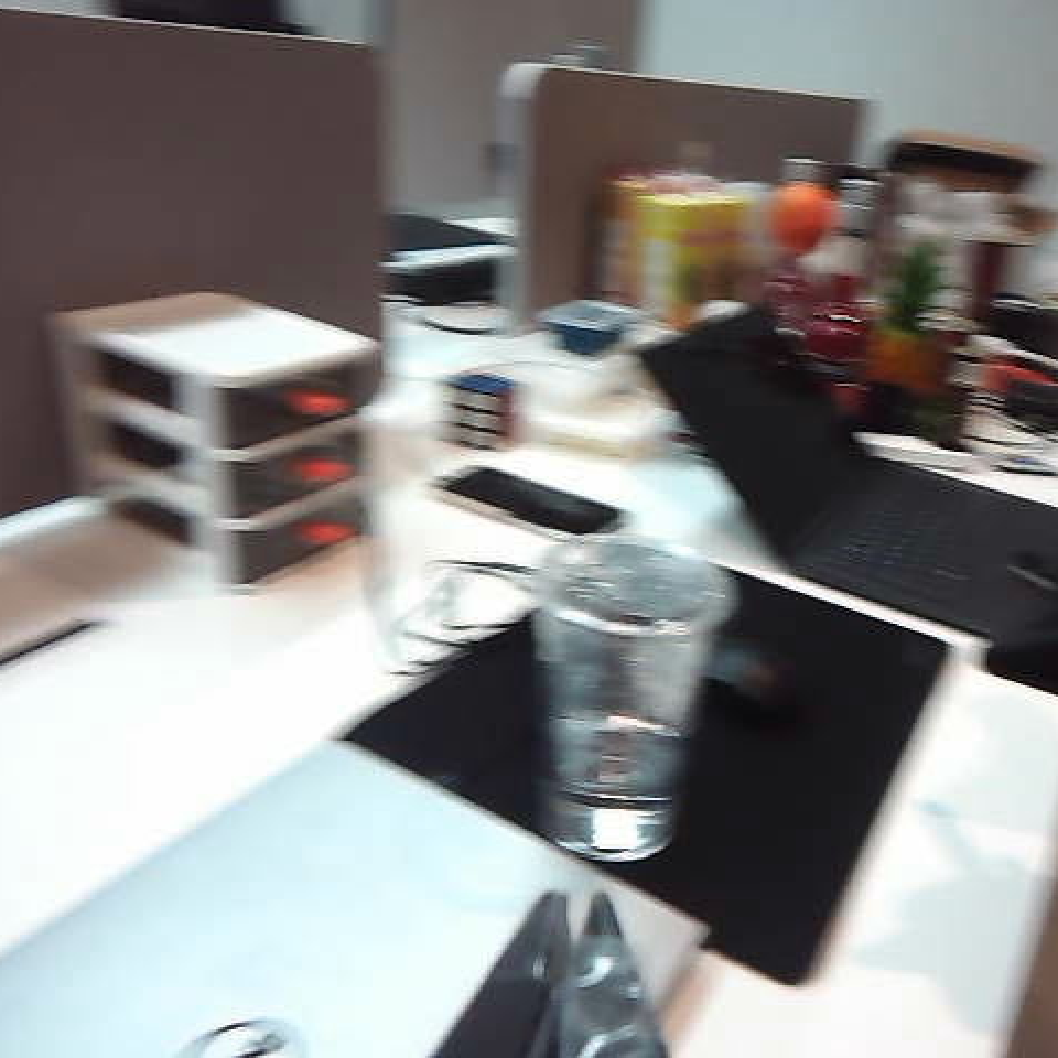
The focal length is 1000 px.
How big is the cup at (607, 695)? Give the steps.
Actual size ≈ 16.2 cm
Edges: (568, 850), (647, 540)
Apparent size = √((647 - 568)² + (850 - 540)²) = 320 px
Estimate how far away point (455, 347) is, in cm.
129.6
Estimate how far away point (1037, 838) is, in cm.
56.9
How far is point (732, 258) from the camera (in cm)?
121.7
